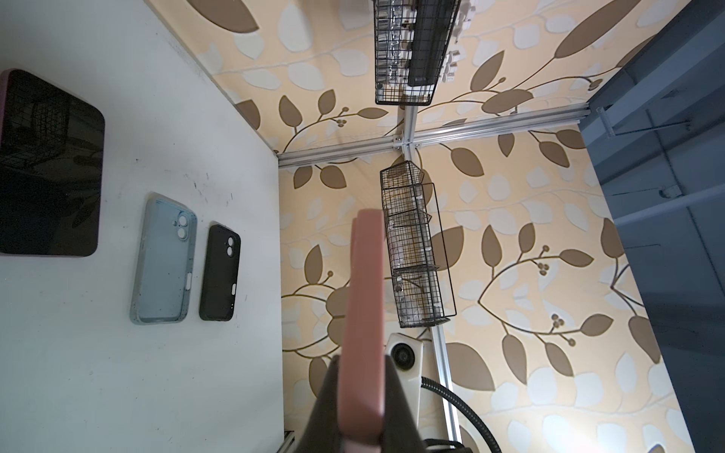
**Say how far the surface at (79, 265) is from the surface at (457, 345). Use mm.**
Roughly 722 mm.

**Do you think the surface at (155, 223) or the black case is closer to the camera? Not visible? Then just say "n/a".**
It looks like the surface at (155, 223) is nearer.

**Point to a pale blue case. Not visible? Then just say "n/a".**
(163, 263)

